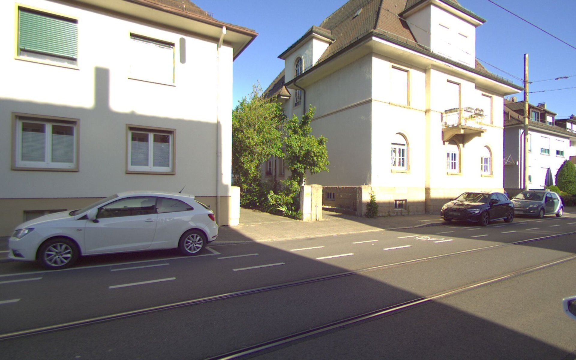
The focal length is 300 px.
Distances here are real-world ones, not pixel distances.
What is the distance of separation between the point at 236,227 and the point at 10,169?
6499 mm

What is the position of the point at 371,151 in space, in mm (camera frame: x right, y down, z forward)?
(4134, -1513, 15003)

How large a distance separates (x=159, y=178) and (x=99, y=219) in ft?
13.7

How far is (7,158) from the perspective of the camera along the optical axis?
26.2 ft

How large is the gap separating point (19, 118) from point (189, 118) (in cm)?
458

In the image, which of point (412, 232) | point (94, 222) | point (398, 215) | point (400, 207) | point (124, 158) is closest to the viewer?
point (94, 222)

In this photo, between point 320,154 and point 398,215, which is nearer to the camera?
point 320,154

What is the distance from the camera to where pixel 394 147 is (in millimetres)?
16168

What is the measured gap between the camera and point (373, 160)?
15.1 m

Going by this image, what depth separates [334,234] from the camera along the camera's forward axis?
1003 cm

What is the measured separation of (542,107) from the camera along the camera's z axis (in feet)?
108

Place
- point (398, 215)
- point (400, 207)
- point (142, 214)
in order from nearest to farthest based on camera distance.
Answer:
point (142, 214), point (398, 215), point (400, 207)

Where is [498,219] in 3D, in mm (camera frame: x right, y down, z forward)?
(10420, 1786, 14792)

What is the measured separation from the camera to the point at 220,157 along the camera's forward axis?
10956 mm

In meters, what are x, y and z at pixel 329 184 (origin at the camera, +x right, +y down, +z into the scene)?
(2.36, 0.16, 17.55)

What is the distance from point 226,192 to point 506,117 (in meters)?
28.9

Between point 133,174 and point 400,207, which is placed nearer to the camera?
point 133,174

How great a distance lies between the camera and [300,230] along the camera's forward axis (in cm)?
1066

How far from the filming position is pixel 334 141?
17.3 m

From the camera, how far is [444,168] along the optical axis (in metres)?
17.6

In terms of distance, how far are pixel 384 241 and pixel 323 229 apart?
9.36 ft

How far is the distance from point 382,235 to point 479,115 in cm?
1288

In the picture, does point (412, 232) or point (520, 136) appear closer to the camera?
point (412, 232)
